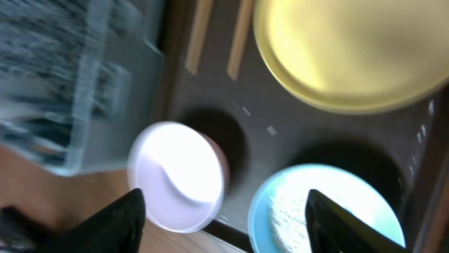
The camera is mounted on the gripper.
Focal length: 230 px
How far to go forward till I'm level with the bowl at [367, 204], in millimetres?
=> approximately 83 mm
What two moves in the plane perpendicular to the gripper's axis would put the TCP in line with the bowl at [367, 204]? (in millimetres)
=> right: 128 mm, down: 76 mm
